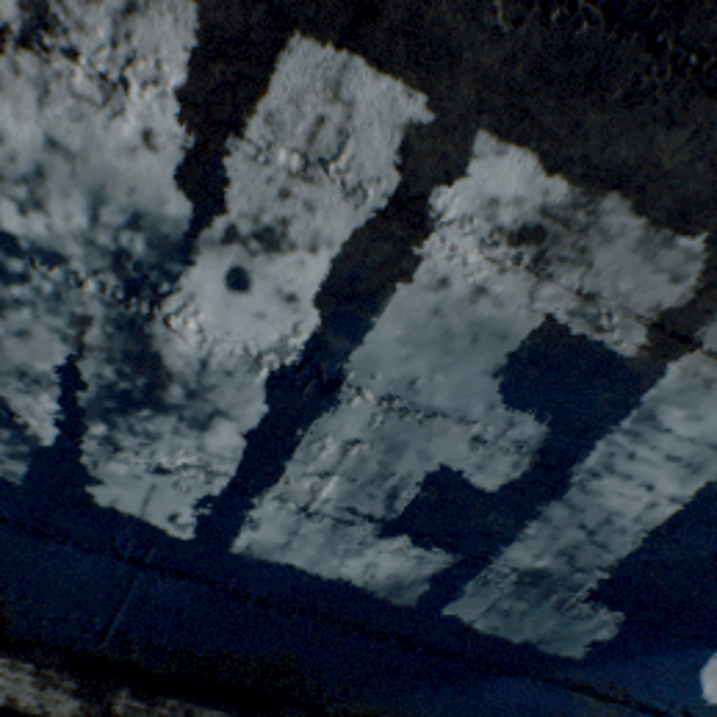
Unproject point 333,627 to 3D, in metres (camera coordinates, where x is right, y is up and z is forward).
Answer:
(-0.06, -0.62, 1.96)

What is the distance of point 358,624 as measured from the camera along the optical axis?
6.41ft

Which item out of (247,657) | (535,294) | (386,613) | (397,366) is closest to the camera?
(535,294)

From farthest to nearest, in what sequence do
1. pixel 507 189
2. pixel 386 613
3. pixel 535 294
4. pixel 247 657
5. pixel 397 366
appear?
1. pixel 247 657
2. pixel 386 613
3. pixel 397 366
4. pixel 535 294
5. pixel 507 189

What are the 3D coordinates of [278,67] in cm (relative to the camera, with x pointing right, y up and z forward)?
(-10, 36, 119)

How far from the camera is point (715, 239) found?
131 centimetres

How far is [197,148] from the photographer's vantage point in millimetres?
1259

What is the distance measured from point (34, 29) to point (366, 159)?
45 centimetres

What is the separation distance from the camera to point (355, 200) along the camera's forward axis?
1297 mm

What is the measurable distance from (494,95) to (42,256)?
70cm

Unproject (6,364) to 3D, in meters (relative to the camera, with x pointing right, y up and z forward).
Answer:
(-0.59, -0.02, 1.51)

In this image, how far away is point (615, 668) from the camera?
2027 mm

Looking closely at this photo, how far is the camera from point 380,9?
114 centimetres

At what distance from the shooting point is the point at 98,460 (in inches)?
65.1

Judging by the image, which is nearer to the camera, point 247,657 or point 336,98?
point 336,98

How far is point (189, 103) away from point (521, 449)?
81 centimetres

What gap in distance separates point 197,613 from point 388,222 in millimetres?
1076

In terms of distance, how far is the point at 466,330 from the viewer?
143 centimetres

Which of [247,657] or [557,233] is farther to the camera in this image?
[247,657]

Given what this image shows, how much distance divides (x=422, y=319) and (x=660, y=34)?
0.52m

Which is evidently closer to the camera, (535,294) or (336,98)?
(336,98)

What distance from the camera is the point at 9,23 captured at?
1.17 metres

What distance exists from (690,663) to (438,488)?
2.81ft
